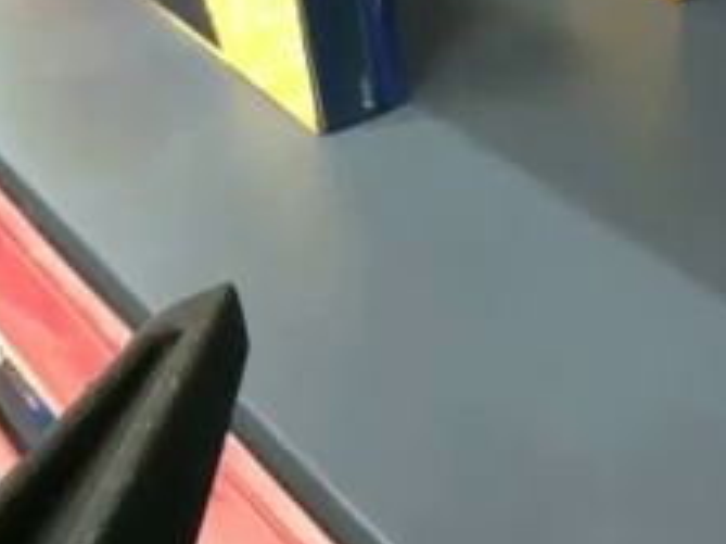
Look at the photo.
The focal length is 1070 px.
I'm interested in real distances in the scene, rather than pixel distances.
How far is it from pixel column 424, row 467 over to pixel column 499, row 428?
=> 0.9 inches
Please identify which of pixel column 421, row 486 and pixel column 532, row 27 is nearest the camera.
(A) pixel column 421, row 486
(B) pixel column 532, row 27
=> A
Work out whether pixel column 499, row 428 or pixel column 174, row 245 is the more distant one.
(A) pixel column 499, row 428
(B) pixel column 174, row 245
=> B
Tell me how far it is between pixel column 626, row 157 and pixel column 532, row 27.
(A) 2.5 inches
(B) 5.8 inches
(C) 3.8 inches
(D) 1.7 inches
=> C
